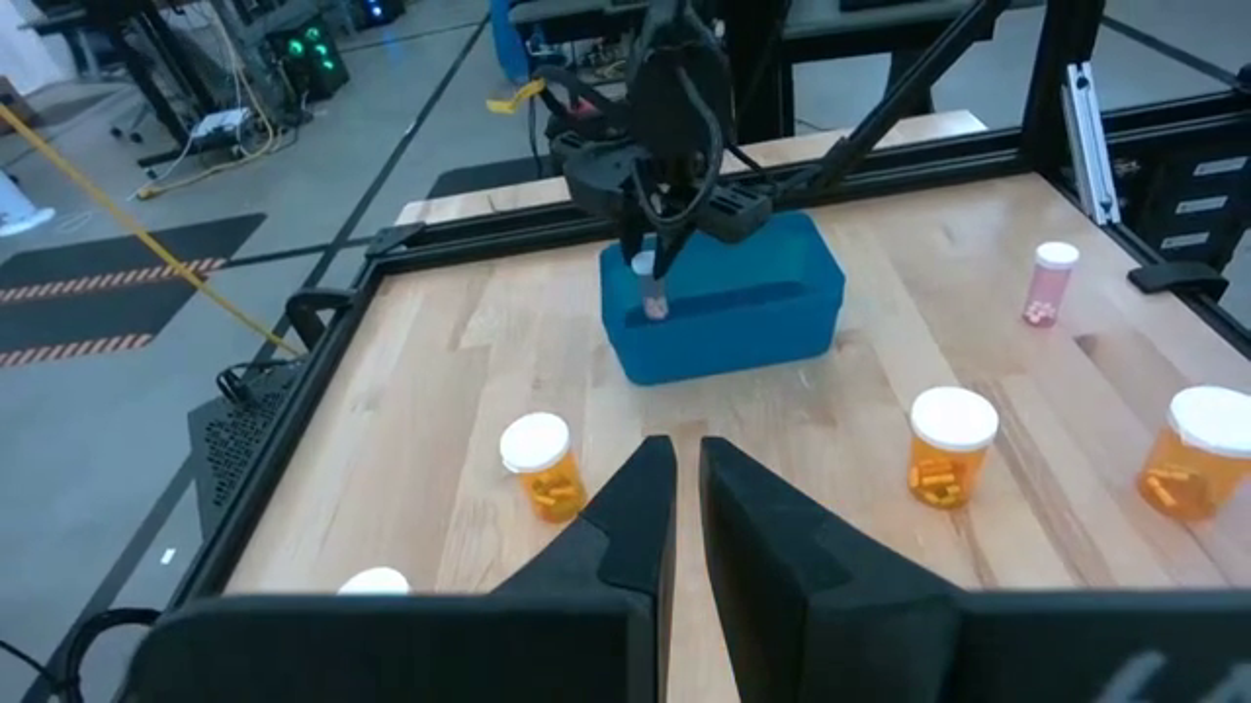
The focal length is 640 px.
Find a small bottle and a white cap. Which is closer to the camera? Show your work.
Small bottle: at (1058, 254), depth ≈ 45.4 cm
White cap: at (952, 416), depth ≈ 35.9 cm
Comparison: 35.9 < 45.4
Closer: white cap
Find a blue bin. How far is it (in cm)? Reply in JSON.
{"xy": [767, 274], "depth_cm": 57.3}
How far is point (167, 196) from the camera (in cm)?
357.5
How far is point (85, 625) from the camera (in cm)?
106.4
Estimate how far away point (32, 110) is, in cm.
477.8
